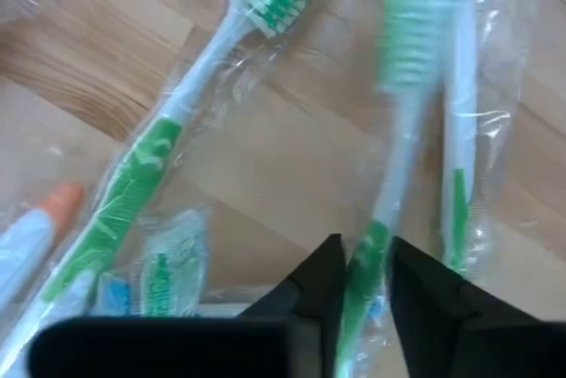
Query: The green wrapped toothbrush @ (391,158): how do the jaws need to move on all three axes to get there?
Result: right: 0.9 cm / up: 2.6 cm / forward: 1.3 cm
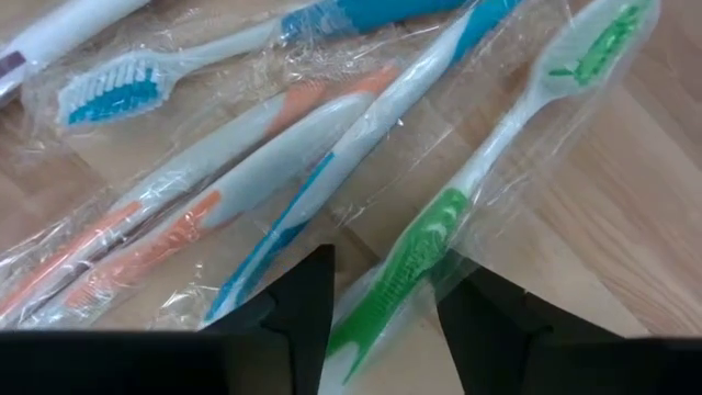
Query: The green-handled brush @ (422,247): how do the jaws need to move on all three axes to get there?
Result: right: 0.7 cm / up: 1.4 cm / back: 1.8 cm
